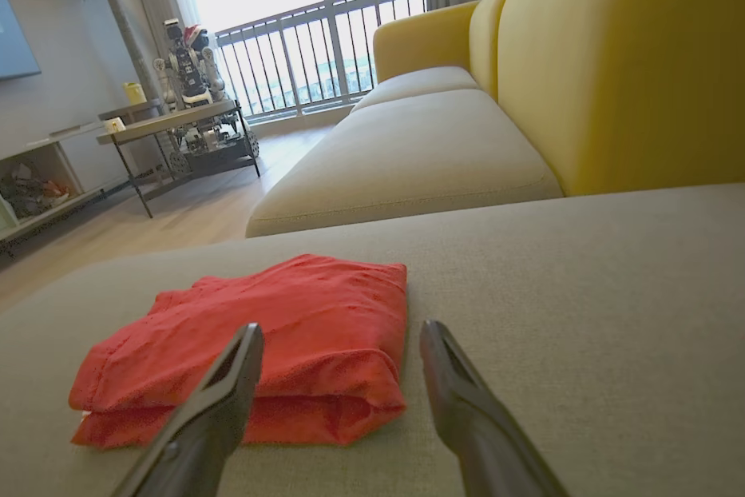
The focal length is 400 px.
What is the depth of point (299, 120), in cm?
362.8
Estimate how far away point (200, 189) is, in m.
2.487
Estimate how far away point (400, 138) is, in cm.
93.8
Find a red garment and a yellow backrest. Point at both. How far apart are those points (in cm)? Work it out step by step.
Red garment: pixel (326, 303), depth ≈ 24.5 cm
Yellow backrest: pixel (674, 79), depth ≈ 46.2 cm
Difference across the image ≈ 48.0 cm
Depth difference = 46.2 - 24.5 = 21.7 cm
Straight-line distance = √(difference across the image² + depth difference²) = √(48.0² + 21.7²) = 52.7 cm
